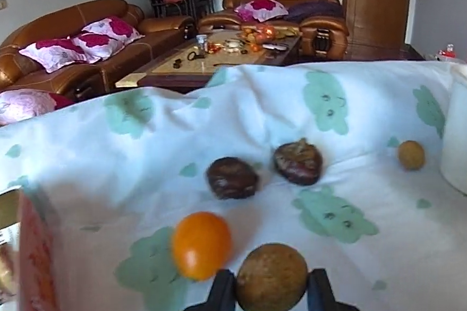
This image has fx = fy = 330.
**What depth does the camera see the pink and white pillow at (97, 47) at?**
206.9 cm

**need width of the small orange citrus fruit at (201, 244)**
3.6 cm

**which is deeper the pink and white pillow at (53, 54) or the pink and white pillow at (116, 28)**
the pink and white pillow at (116, 28)

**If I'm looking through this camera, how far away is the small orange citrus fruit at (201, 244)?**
18.3 cm

